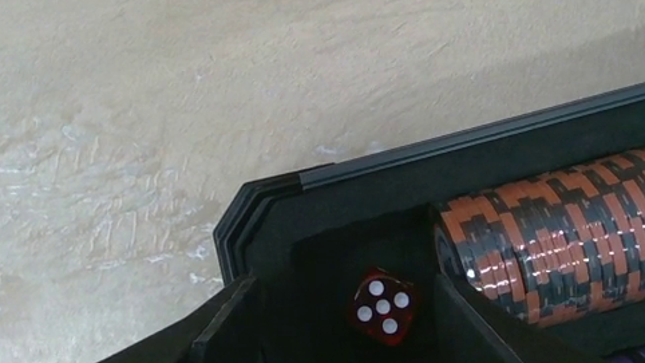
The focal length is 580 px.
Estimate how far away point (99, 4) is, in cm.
22.0
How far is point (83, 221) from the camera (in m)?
0.208
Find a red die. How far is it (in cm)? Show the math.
Location: (384, 300)
Opposite edges: (355, 293), (412, 321)
Apparent size = √((412 - 355)² + (321 - 293)²) = 64 px
True size ≈ 1.7 cm
Distance from the camera = focal length × true size / apparent size = 580 × 1.7 / 64 = 15.4 cm
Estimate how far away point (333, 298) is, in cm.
16.1
